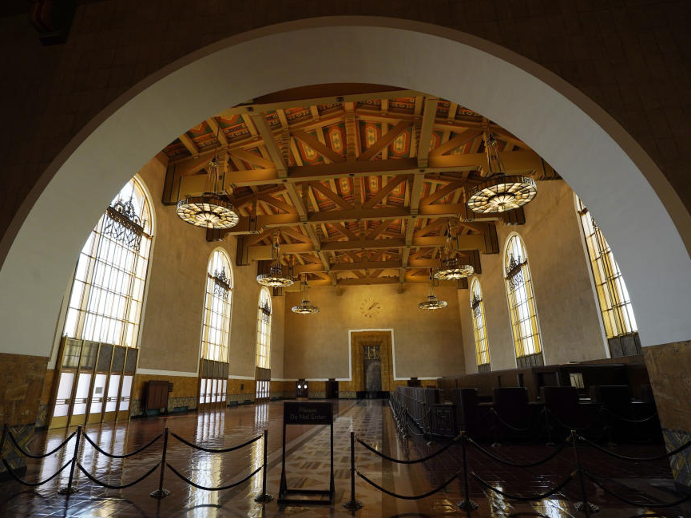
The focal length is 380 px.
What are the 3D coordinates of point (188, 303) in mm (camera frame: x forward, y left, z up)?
(15177, 6261, -1783)

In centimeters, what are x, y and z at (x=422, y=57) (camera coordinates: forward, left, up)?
(436, -88, 232)

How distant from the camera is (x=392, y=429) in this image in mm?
9253

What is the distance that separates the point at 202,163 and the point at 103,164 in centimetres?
947

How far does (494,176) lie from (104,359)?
1170 cm

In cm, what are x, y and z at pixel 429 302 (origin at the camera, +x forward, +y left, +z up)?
(2155, -475, -245)

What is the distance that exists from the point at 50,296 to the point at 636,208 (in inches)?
256

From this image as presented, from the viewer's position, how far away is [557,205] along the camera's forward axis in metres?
12.5

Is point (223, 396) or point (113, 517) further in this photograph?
point (223, 396)

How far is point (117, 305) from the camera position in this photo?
11632 mm

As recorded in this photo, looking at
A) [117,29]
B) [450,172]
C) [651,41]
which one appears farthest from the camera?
[450,172]

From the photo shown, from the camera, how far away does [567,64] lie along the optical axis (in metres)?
3.89

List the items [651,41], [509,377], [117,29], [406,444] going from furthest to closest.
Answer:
1. [509,377]
2. [406,444]
3. [117,29]
4. [651,41]

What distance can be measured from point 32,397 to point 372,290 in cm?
2531

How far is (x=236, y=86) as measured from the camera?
4.71m

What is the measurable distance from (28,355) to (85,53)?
3.73m

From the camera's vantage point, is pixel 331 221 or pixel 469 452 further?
pixel 331 221

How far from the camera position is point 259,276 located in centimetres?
1759

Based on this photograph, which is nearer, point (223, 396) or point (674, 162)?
point (674, 162)

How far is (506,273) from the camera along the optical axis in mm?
18084

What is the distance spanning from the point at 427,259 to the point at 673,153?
20940 millimetres

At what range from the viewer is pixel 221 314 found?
1868 centimetres

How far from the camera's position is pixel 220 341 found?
18488 millimetres
